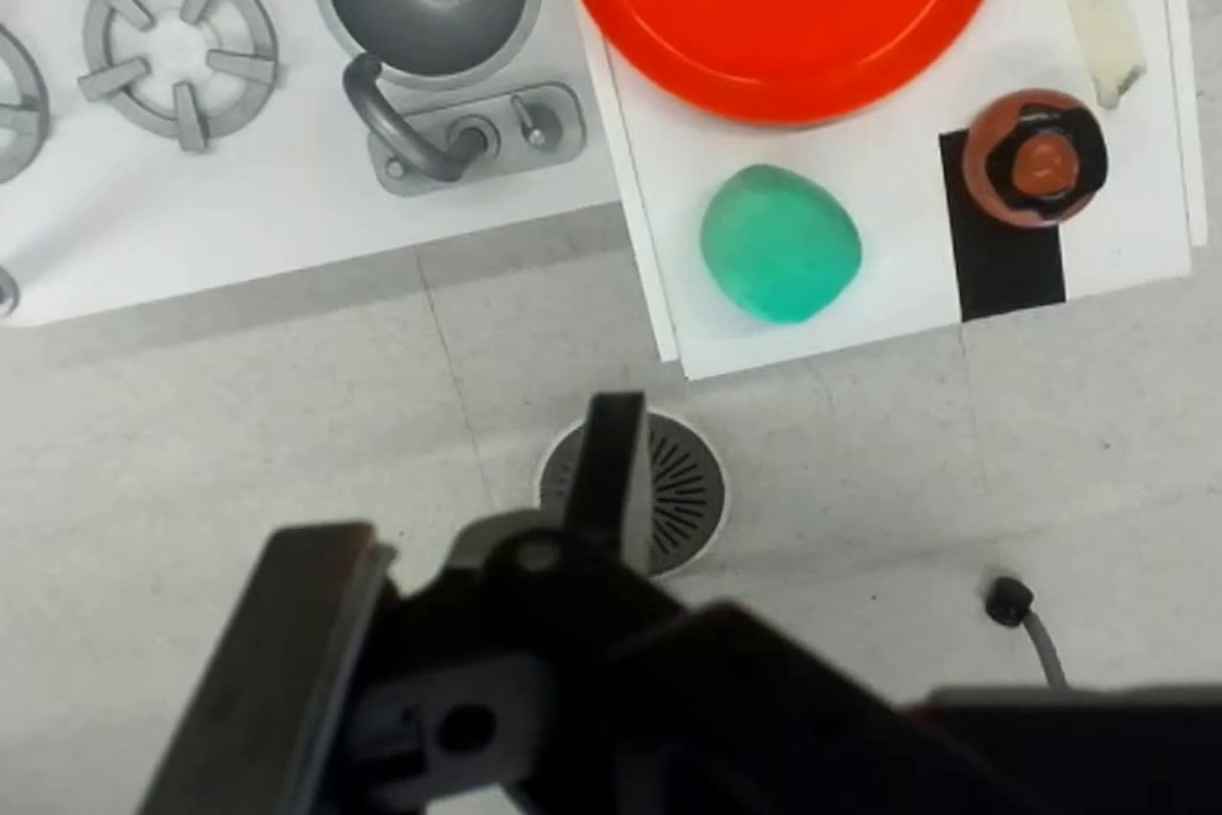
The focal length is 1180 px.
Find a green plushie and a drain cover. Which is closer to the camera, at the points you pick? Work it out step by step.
Green plushie: at (780, 238), depth ~ 46.8 cm
Drain cover: at (687, 476), depth ~ 141.0 cm
Comparison: 46.8 < 141.0
Closer: green plushie
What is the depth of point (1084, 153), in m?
0.494
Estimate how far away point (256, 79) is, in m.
0.834
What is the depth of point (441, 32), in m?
0.867
